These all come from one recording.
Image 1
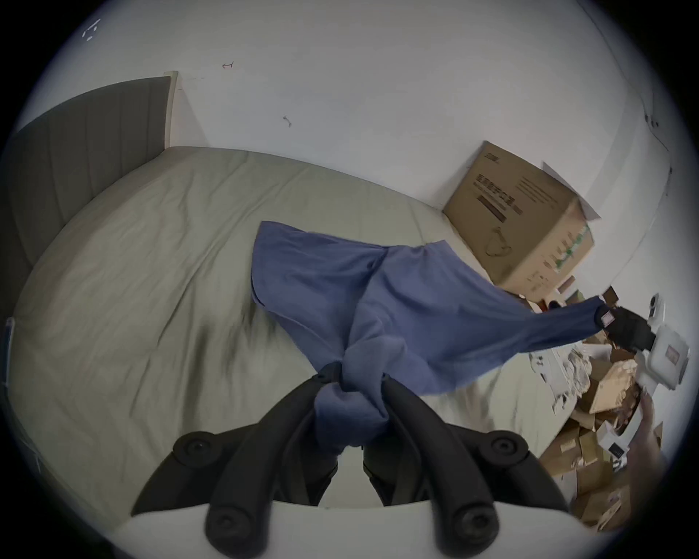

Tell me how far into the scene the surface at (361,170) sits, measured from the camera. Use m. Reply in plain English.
The camera is 0.899 m from the surface at (361,170).
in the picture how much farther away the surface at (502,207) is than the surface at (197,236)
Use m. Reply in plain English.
0.378 m.
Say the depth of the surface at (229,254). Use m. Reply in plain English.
Estimated at 0.329 m.
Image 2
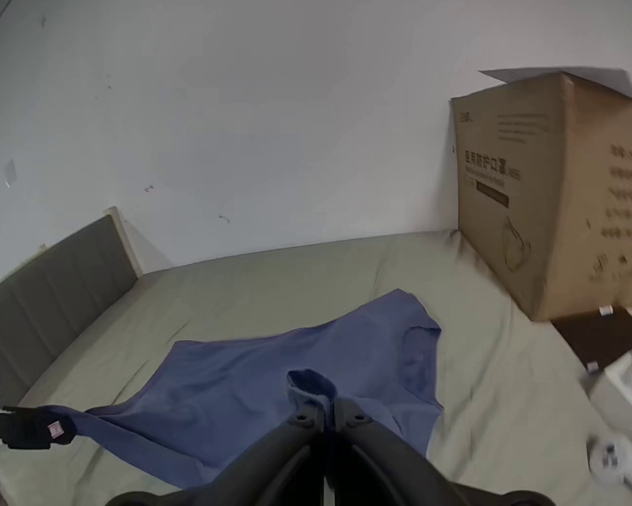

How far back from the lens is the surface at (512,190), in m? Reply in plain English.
Its depth is about 0.528 m.
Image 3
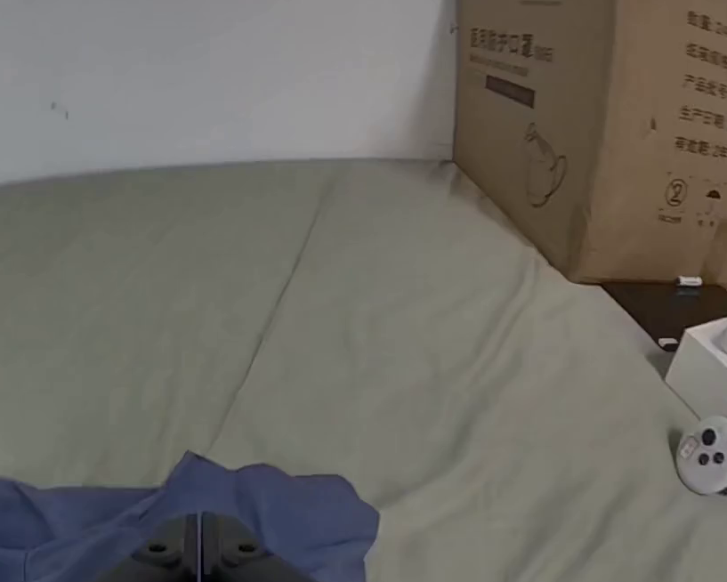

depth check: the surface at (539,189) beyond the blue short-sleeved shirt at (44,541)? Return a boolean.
True
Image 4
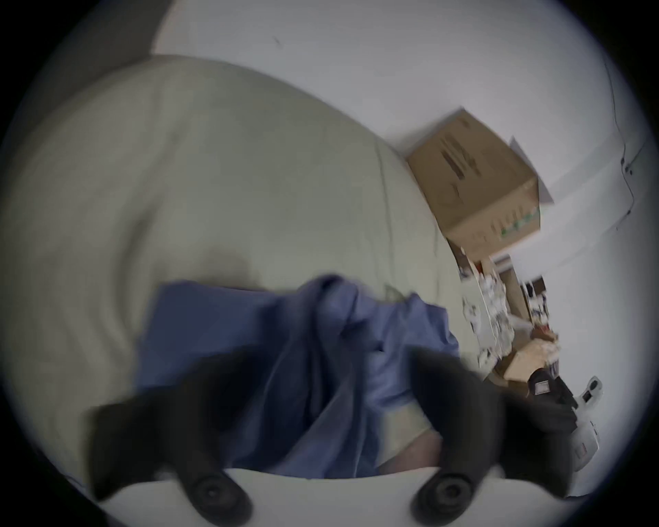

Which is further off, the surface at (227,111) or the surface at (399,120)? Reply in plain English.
That would be the surface at (399,120).
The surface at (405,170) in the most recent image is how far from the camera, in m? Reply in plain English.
It's about 0.918 m away.
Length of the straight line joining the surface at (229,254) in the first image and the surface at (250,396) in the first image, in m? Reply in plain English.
About 0.244 m apart.
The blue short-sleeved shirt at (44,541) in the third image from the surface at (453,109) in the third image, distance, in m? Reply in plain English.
It's about 1.165 m.
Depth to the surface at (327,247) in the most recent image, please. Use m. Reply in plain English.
Roughly 0.291 m.
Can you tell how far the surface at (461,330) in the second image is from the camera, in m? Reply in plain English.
Depth: 0.485 m.
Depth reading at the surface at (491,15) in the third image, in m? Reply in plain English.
I'd say 0.887 m.
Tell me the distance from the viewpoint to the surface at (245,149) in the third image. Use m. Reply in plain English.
Approximately 1.127 m.
